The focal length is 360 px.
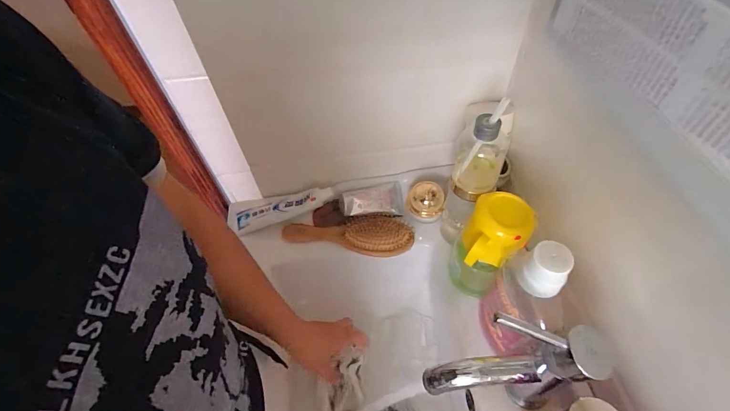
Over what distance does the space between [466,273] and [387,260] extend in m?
0.146

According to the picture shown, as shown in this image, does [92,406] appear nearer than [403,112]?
Yes

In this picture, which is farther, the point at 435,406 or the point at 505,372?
the point at 435,406

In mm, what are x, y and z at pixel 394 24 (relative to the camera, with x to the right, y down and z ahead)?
(36, -224, 437)

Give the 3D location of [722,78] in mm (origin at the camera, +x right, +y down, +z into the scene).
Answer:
(125, -44, 121)

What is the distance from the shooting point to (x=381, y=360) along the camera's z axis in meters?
0.609

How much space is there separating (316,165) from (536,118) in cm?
34.2

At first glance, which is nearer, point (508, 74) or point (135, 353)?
point (135, 353)

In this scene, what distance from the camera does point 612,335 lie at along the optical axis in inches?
14.79

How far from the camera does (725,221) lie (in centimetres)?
30.8

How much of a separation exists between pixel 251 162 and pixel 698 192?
1.783 feet

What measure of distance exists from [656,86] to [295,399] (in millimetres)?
622

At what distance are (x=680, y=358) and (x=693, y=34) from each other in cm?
34.9

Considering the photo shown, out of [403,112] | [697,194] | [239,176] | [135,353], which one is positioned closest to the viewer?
[697,194]

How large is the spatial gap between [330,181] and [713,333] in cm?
50.5

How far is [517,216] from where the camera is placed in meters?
0.421

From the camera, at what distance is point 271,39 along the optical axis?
1.447ft

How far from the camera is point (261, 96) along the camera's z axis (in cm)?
50.3

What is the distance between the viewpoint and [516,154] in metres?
0.540

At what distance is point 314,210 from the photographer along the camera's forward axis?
619 millimetres

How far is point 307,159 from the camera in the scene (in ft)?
1.908

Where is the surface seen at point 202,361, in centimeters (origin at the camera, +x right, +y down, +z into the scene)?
(-10.3, 10.0, 23.1)

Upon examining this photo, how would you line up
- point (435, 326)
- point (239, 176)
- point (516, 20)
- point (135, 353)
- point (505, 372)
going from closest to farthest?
1. point (135, 353)
2. point (505, 372)
3. point (516, 20)
4. point (435, 326)
5. point (239, 176)
